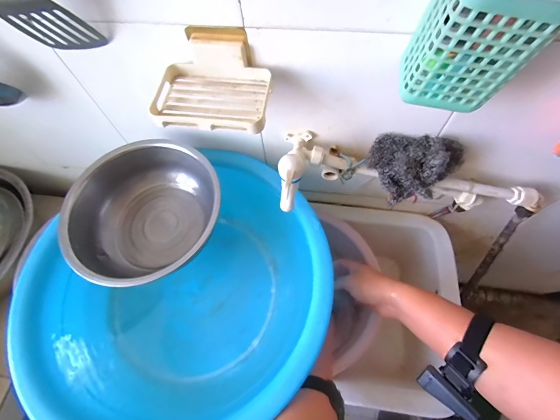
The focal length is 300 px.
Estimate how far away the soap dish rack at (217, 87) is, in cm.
32.8
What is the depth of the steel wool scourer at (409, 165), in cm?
40.9
